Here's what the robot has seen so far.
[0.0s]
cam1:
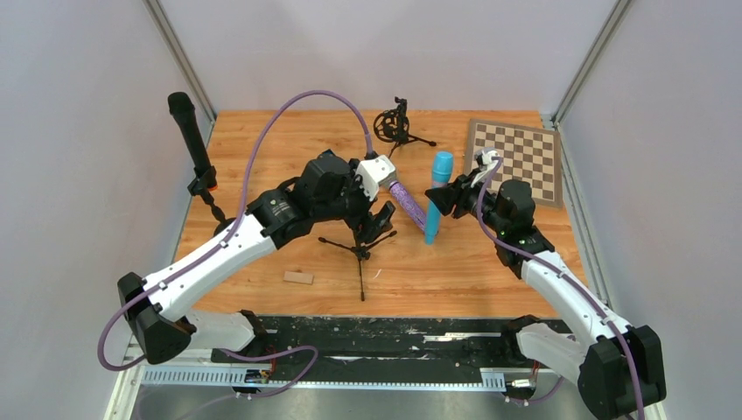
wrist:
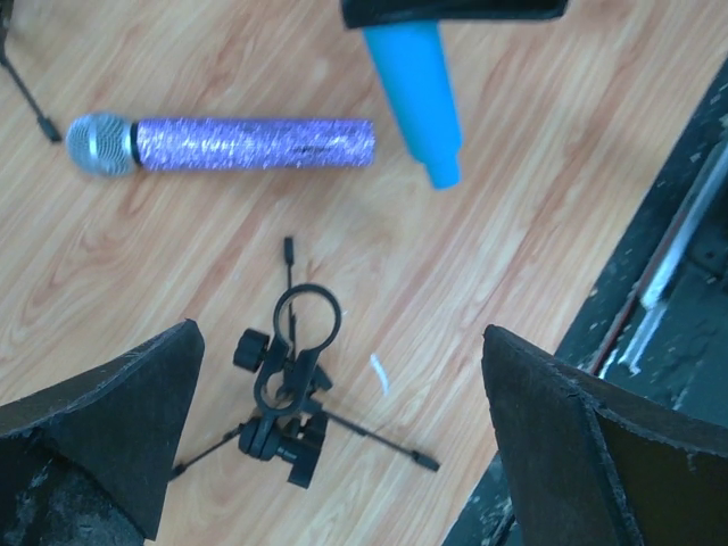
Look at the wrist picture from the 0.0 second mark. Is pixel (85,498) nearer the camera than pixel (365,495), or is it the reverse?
Pretty sure it's pixel (85,498).
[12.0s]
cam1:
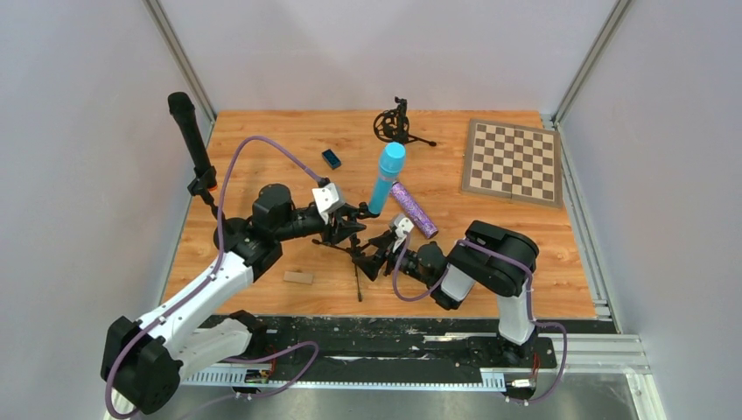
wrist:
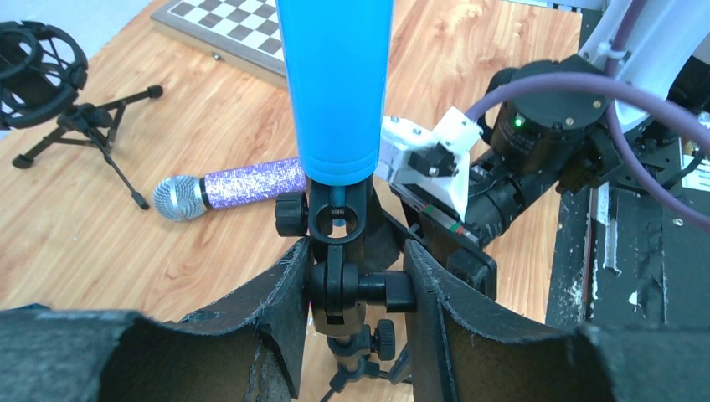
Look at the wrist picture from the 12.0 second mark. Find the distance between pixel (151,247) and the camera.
It's 0.395 m away.
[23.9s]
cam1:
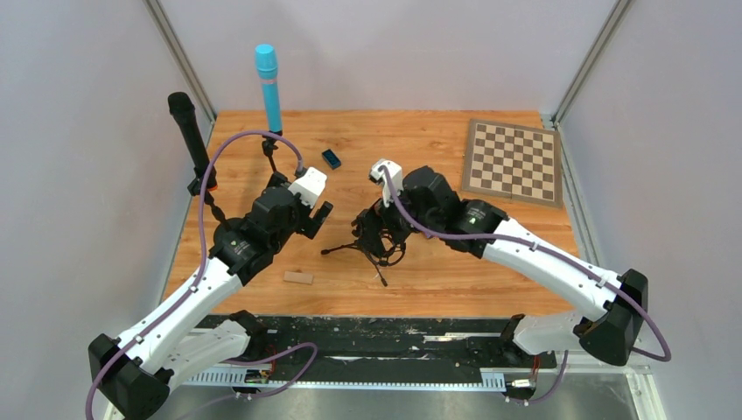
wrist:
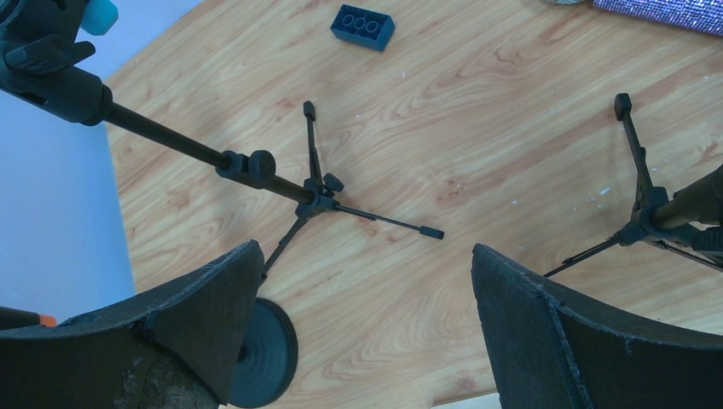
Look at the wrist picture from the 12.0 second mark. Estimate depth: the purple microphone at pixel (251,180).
The depth is 0.390 m.
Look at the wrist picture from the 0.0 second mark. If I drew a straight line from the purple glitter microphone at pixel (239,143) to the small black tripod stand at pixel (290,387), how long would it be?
Straight line: 0.190 m.
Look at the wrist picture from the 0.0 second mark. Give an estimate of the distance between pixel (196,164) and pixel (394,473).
Estimated: 0.290 m.
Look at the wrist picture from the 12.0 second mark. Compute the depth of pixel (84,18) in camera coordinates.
Roughly 0.537 m.
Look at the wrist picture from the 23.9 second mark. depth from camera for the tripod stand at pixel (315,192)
I'd estimate 0.347 m.
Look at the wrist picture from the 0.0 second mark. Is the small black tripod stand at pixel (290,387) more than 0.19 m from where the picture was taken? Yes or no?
yes
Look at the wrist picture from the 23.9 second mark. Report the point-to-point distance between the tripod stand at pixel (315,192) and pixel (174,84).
My estimate is 0.327 m.
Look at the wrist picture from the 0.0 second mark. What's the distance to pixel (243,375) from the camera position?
Maybe 0.389 m.
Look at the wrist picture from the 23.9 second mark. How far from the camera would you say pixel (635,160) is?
Roughly 0.269 m.
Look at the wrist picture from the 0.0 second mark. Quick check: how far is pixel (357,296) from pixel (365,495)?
The distance is about 0.156 m.
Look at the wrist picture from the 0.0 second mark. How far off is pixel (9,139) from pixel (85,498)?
About 0.439 m apart.
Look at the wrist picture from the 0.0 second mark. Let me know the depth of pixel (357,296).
It's roughly 0.403 m from the lens.
